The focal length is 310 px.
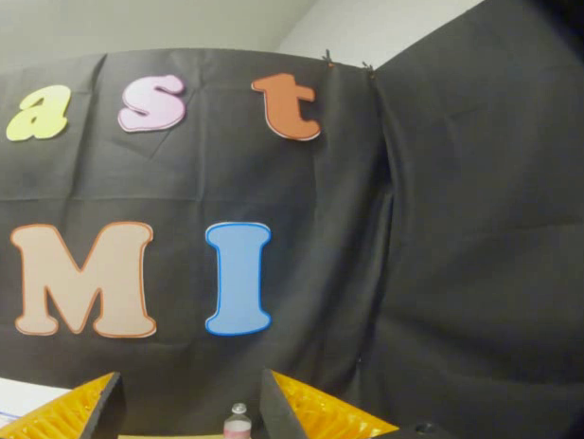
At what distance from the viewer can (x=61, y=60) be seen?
71.3 centimetres

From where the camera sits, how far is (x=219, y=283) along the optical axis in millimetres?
695

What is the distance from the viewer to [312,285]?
0.761m

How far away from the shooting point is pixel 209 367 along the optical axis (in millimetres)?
640

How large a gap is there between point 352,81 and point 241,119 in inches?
18.90

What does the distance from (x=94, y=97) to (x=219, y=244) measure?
0.644 m

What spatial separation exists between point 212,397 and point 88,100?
102.4cm

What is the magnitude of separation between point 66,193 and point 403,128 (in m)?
0.986

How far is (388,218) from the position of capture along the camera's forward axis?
2.827 feet

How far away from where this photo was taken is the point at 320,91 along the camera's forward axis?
3.153ft

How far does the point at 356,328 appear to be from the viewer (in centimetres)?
79.3

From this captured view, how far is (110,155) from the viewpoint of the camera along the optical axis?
0.684m

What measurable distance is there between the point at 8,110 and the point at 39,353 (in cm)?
87.5

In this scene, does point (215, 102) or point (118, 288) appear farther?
point (215, 102)

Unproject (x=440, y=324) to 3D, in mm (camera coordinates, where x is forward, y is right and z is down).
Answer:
(639, 384, 262)

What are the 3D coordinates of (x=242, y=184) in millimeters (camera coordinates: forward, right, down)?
(774, -124, -103)

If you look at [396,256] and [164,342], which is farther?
[396,256]

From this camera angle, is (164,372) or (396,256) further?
(396,256)

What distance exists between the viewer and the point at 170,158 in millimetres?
735

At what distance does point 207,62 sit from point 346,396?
49.76 inches

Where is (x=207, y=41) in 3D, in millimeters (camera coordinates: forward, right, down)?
(2046, -530, -1678)
